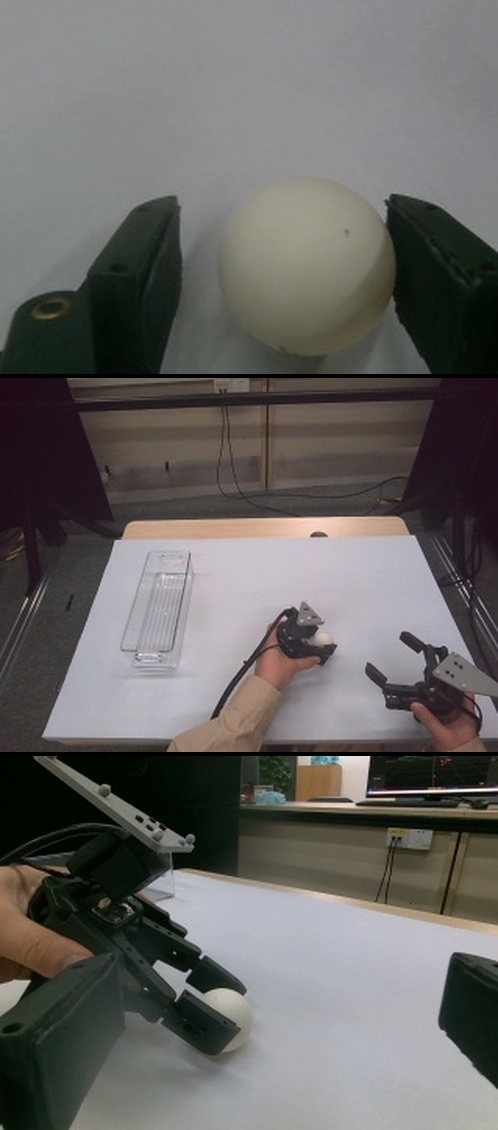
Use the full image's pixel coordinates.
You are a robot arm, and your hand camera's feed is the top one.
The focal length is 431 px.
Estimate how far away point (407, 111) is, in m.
0.17
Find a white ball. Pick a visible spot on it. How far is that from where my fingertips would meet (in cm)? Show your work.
Where the fingertips would meet: at (278, 230), depth ≈ 11.4 cm
White ball: at (307, 266), depth ≈ 8.5 cm
Forward = object depth − fingertip depth = 8.5 − 11.4 = -2.9 cm
Right of the fingertips ≈ 0.3 cm
Down from the fingertips ≈ 0.5 cm
Total distance = √(forward² + right² + down²) = √((-2.9)² + 0.3² + 0.5²) = 3.0 cm
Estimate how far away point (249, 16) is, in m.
0.19
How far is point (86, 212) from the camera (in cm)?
12.5
